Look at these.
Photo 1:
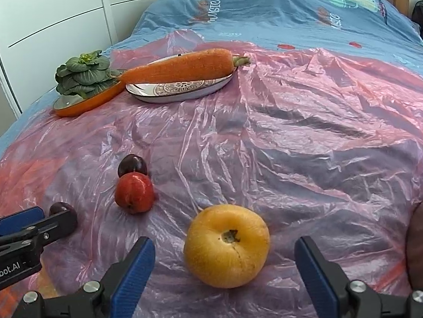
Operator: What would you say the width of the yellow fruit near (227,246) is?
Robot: Approx. 49 mm.
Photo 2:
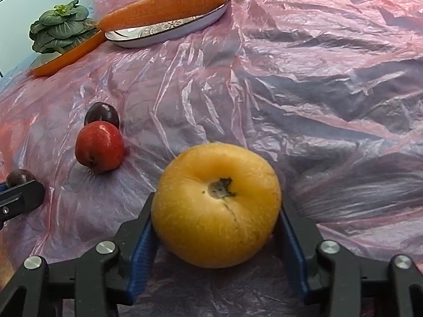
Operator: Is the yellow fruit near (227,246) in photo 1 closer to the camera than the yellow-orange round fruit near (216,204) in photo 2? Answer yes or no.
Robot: No.
